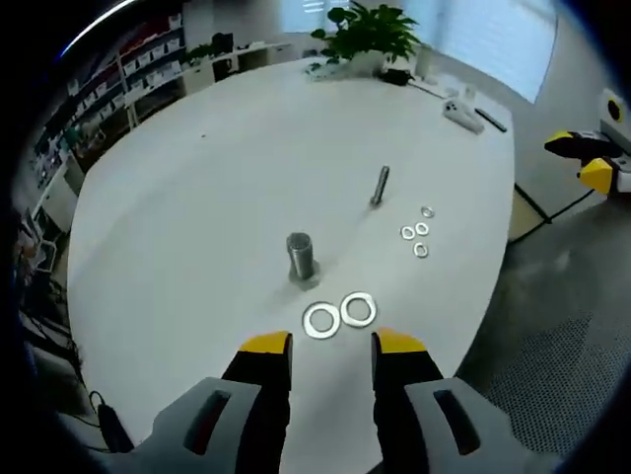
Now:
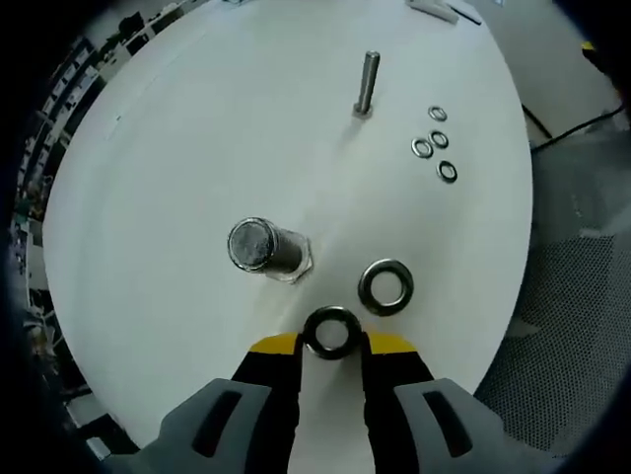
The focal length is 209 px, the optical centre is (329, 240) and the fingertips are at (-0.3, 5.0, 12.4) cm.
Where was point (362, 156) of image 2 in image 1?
[365, 231]
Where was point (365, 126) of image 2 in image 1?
[373, 213]
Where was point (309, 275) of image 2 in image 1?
[316, 285]
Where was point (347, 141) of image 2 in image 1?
[359, 220]
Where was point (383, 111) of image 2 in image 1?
[389, 206]
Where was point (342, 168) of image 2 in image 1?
[351, 235]
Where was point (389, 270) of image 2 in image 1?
[364, 300]
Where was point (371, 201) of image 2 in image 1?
[363, 258]
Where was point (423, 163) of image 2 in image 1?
[405, 243]
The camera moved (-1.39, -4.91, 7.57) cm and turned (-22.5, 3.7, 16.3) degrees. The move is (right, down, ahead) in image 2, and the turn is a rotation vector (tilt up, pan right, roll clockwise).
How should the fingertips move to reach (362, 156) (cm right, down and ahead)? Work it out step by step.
Same point in image 1: (365, 231)
Lens distortion: too large to triangulate
Depth ≈ 14.2 cm
Right of the camera ≈ 2.4 cm
Down from the camera ≈ -6.1 cm
Offset = (right, down, depth) − fingertips = (2.4, -6.1, 14.2) − (-0.3, 5.0, 12.4) = (2.7, -11.1, 1.8) cm
Between the fingers? no
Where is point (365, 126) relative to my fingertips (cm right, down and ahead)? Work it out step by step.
Same point in image 1: (373, 213)
Lens distortion: too large to triangulate
Depth ≈ 14.6 cm
Right of the camera ≈ 2.8 cm
Down from the camera ≈ -9.0 cm
Offset = (right, down, depth) − fingertips = (2.8, -9.0, 14.6) − (-0.3, 5.0, 12.4) = (3.1, -14.0, 2.2) cm
Between the fingers? no
